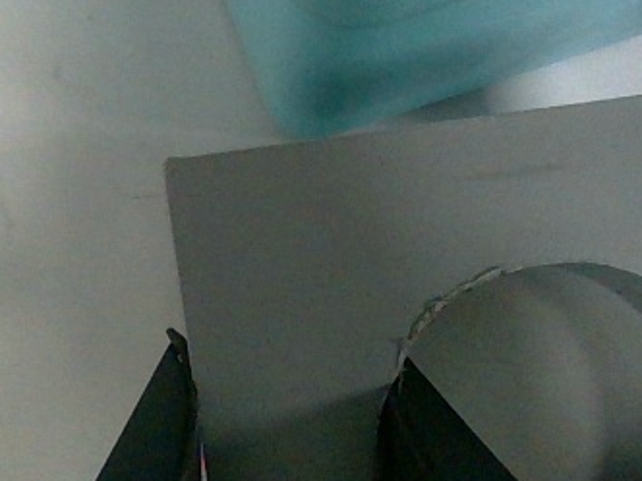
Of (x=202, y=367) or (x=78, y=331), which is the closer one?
(x=202, y=367)

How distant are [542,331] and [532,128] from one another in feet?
0.10

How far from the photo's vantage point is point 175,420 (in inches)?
3.26

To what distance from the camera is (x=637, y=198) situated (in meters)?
0.10

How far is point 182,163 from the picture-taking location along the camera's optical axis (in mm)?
91

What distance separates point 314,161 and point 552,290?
0.04 m

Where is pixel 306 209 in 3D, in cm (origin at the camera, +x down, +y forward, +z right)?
(-0.4, 9.4, -0.2)

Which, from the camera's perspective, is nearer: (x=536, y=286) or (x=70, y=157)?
(x=536, y=286)

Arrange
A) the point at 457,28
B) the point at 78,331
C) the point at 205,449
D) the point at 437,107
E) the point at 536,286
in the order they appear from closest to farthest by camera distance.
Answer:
1. the point at 205,449
2. the point at 536,286
3. the point at 457,28
4. the point at 78,331
5. the point at 437,107

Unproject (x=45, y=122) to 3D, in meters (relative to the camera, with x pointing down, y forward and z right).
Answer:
(-0.031, 0.196, -0.073)

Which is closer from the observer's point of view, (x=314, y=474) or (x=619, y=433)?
(x=314, y=474)

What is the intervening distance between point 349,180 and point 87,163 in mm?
120

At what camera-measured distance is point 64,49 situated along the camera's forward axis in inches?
7.87

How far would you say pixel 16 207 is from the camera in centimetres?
19.1

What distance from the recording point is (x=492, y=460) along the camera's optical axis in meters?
0.08

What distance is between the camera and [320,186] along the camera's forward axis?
94mm

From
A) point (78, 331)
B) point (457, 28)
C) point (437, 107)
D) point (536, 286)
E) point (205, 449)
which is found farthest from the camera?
point (437, 107)

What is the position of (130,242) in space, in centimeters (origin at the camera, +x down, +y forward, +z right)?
(0.1, 19.4, -4.9)

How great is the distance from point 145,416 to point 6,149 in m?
0.13

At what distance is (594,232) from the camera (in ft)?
0.33

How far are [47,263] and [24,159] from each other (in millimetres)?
29

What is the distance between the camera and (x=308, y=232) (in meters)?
0.09
